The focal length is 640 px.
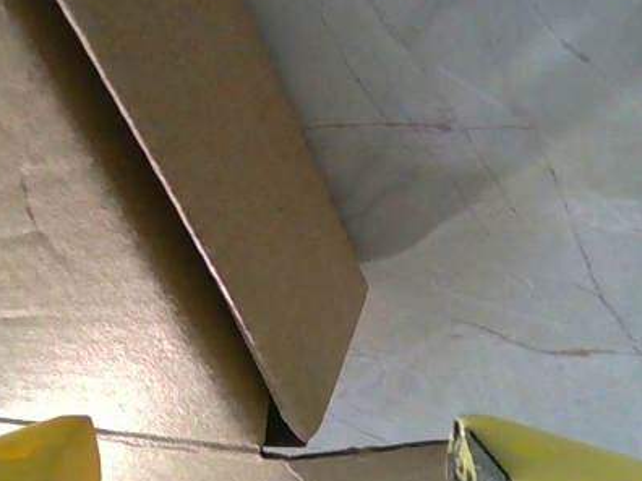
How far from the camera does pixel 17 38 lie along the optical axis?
72 millimetres

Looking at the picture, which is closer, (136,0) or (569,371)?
(136,0)

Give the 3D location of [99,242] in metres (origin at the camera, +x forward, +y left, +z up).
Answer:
(0.090, 0.032, 0.000)

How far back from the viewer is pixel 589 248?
0.375 feet

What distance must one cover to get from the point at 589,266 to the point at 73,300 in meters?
0.089

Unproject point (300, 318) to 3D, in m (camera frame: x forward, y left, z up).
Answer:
(0.109, 0.004, -0.013)

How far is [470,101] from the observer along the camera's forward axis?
0.105 meters

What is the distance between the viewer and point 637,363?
125 millimetres

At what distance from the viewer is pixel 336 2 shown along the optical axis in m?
0.103

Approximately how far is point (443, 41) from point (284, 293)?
1.88 inches

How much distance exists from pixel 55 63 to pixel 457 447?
0.243ft

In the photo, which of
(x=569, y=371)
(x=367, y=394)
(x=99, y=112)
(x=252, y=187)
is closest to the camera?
(x=99, y=112)

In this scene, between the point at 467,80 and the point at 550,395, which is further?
the point at 550,395

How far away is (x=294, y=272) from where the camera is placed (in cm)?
10.9

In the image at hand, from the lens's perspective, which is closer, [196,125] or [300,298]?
[196,125]

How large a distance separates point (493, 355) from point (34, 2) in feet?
0.356

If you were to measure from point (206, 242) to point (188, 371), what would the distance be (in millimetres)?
26

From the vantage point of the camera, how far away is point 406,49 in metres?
0.104

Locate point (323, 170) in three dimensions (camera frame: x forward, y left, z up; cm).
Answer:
(12.3, 0.0, 1.4)

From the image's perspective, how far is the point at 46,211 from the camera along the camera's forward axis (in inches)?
3.54

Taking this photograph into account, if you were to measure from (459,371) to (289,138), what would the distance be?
0.214 ft

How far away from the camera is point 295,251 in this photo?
11.0cm

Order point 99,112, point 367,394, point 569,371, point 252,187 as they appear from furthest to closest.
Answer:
point 367,394
point 569,371
point 252,187
point 99,112
